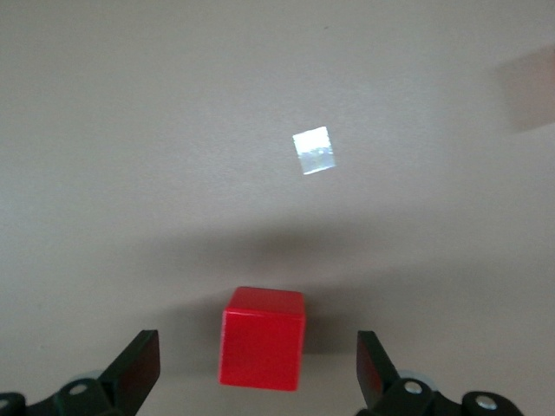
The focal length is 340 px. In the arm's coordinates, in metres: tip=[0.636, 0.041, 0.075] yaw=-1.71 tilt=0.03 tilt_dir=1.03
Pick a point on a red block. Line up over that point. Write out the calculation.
Red block: at (263, 325)
Spot straight below the gripper: (265, 306)
Offset right in the image ≈ -0.001 m
Offset up in the image ≈ -0.008 m
Image right, in the arm's axes = (cos(yaw), sin(yaw)) = (cos(-1.71), sin(-1.71)) = (-0.139, -0.990)
Image up, in the arm's axes = (-sin(yaw), cos(yaw)) = (0.990, -0.139)
Move = offset right · image right + offset up · image up = -0.001 · (-0.139, -0.990) + (-0.008) · (0.990, -0.139) = (-0.008, 0.002) m
New position = tip + move = (0.636, 0.041) + (-0.008, 0.002) = (0.628, 0.043) m
Distance to move = √((-0.008)² + 0.002²) = 0.008 m
Already lined up (within 0.02 m)? 0.008 < 0.02, so yes
